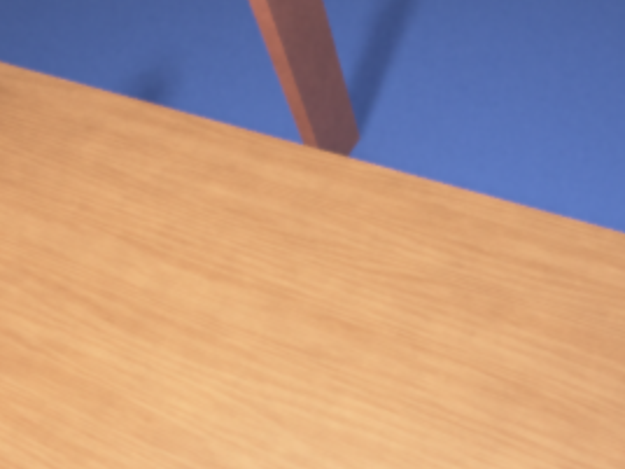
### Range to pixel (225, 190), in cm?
73.8 cm or so.

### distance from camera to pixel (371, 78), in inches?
I'd say 69.8 in.

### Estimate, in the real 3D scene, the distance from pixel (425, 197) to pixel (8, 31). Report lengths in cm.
209.4 cm

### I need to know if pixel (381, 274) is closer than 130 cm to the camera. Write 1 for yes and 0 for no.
1

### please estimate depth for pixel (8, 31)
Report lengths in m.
Estimated at 2.344 m.

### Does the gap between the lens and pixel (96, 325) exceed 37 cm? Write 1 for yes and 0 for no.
1

